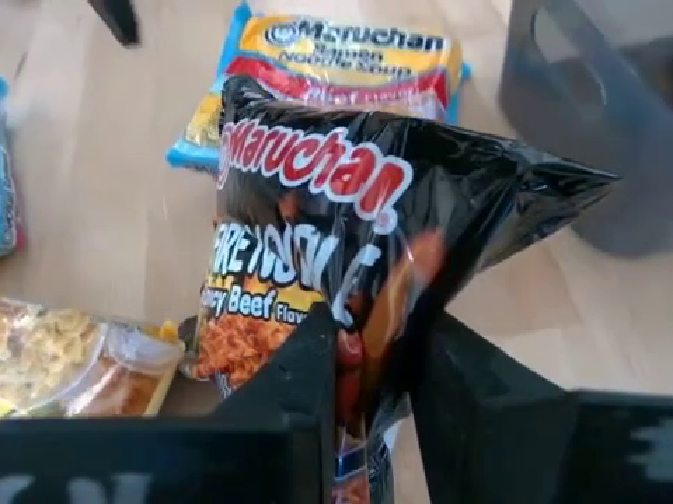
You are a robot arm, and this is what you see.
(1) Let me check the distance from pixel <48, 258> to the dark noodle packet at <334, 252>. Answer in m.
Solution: 0.196 m
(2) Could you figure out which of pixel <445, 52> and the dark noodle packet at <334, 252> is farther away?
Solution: Pixel <445, 52>
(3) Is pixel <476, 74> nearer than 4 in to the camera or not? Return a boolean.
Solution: False
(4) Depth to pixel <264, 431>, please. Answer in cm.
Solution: 3.6 cm
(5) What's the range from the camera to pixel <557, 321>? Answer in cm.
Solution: 19.3 cm
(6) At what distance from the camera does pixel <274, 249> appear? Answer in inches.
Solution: 4.7 in
